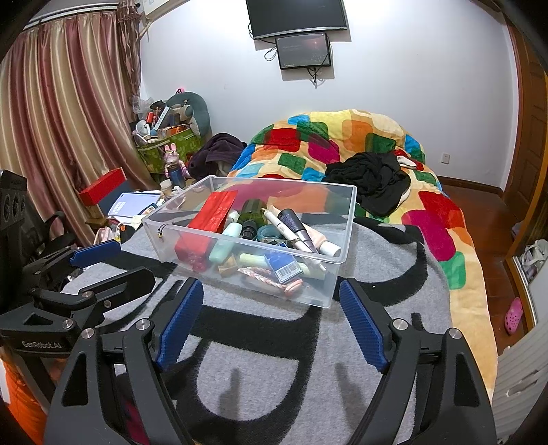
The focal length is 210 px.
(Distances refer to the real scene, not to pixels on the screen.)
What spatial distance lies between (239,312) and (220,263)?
0.189ft

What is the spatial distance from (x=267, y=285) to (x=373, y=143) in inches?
32.03

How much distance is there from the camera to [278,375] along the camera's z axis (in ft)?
0.482

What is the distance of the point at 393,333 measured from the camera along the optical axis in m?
0.062

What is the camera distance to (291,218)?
11.08 inches

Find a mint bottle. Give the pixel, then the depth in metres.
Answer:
(223, 241), 0.202 metres

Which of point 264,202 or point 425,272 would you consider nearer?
point 425,272

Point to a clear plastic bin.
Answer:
(322, 285)

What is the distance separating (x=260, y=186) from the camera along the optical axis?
1.097 ft

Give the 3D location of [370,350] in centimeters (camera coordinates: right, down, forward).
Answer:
(3.9, 4.7, 6.4)

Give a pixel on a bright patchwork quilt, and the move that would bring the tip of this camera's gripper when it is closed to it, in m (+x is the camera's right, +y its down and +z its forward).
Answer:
(342, 136), offset (0.310, -0.420, 0.673)

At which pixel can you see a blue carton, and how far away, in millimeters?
[284, 267], 190 millimeters

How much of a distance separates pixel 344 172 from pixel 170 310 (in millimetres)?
688

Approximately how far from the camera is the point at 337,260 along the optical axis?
6.27 inches

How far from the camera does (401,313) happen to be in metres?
0.178

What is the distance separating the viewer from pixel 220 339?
18.2 centimetres

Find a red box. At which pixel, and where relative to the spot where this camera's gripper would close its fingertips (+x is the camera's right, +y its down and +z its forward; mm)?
[209, 223], offset (-87, -43, 165)

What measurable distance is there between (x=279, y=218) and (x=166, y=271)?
17.8 centimetres

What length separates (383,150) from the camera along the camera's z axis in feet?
2.484

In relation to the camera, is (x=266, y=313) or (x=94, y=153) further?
(x=94, y=153)

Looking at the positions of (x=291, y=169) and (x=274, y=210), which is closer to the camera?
(x=274, y=210)

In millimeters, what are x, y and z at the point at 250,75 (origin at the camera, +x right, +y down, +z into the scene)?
(-157, -1272, 1433)

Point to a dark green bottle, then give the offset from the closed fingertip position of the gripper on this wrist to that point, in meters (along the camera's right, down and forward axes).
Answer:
[251,211], offset (-0.027, -0.061, 0.185)
